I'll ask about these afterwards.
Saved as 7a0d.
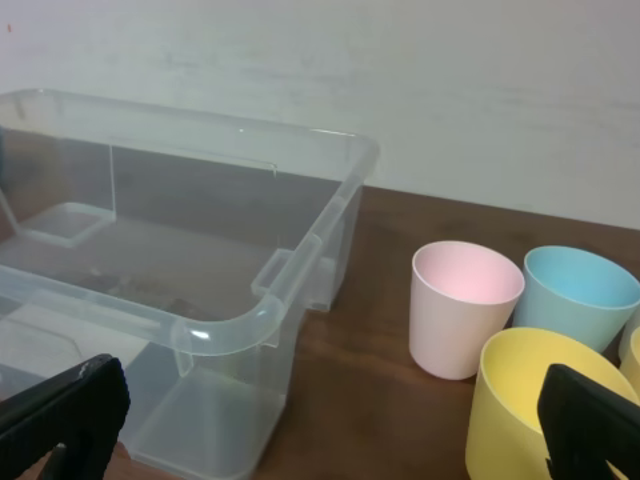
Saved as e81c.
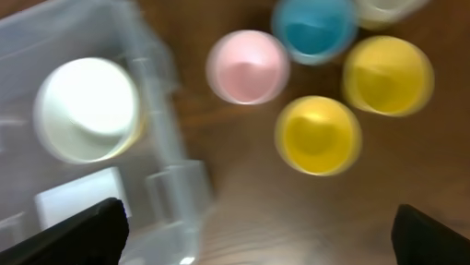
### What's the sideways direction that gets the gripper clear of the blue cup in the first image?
Left

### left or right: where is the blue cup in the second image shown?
Right

